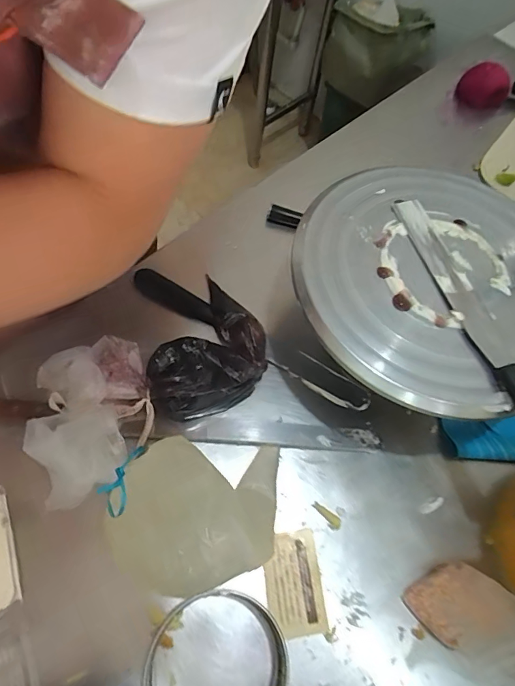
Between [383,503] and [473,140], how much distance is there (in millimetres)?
680

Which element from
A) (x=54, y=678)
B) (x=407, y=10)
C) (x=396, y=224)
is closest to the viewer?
(x=54, y=678)

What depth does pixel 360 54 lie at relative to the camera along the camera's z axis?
139.4 cm

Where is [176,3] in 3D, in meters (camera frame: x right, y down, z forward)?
(-0.033, -0.138, 0.179)

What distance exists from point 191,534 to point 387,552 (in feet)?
0.664

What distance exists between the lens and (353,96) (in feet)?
4.737

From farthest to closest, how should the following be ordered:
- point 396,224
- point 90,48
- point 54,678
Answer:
point 396,224
point 54,678
point 90,48

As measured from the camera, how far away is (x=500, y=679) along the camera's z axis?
394mm

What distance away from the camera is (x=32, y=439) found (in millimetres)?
376

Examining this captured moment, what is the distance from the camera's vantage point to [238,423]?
0.489 metres

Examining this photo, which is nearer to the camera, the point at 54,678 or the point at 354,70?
the point at 54,678

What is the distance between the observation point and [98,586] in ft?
1.361

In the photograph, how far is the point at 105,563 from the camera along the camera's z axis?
42.7cm

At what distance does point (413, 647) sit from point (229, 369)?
312 millimetres

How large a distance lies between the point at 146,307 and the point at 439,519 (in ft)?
1.363

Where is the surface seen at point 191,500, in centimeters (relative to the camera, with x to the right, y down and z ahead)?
(-6.0, 14.3, 39.7)

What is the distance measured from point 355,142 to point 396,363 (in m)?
0.950

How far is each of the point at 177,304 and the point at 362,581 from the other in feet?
1.206

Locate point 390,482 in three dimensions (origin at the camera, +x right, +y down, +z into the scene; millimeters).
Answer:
(144, 152, 476)

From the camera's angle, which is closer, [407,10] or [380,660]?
[380,660]

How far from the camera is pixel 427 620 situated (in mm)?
406

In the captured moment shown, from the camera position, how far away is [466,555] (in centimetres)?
44.3

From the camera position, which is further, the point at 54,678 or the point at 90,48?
the point at 54,678
